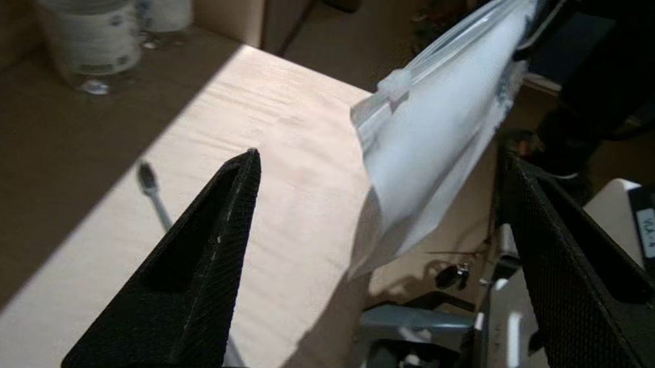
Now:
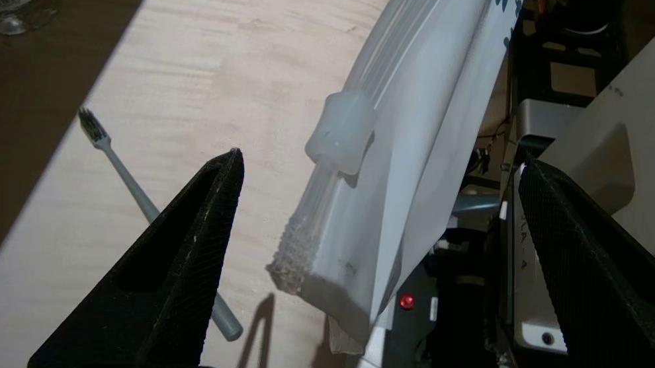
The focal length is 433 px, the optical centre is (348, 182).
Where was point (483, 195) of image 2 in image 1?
[457, 315]
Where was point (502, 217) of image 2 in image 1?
[477, 328]
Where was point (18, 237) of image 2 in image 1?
[62, 257]
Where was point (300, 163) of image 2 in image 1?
[316, 237]
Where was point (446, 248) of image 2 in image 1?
[416, 365]
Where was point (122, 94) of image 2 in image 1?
[175, 156]
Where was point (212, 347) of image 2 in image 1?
out of view
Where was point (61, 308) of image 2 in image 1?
[86, 326]
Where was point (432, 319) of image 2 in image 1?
out of view
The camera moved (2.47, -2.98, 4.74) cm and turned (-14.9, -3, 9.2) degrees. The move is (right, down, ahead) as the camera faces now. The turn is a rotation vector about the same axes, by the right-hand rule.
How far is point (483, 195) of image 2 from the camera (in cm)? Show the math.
In image 1: (457, 315)
Lens distortion: small
Without the rotation = (457, 315) rotated by (14.9, 3, -9.2) degrees = (487, 180)
Parallax in y = 180 − 195 = -15 px
Pixels from centre = 180 − 182 = -2 px
Depth = (focal length × move down − pixels from centre × move ahead) / parallax = (433 × (-2.98) − (-2) × 4.74) / (-15) = (-1290.34 − (-9.48)) / (-15) = -1280.86 / (-15) = 85.4 cm
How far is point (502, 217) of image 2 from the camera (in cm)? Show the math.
In image 1: (477, 328)
Lens distortion: small
Without the rotation = (477, 328) rotated by (14.9, 3, -9.2) degrees = (508, 189)
Parallax in y = 189 − 217 = -28 px
Pixels from centre = 189 − 182 = 7 px
Depth = (focal length × move down − pixels from centre × move ahead) / parallax = (433 × (-2.98) − 7 × 4.74) / (-28) = (-1290.34 − 33.18) / (-28) = -1323.52 / (-28) = 47.3 cm
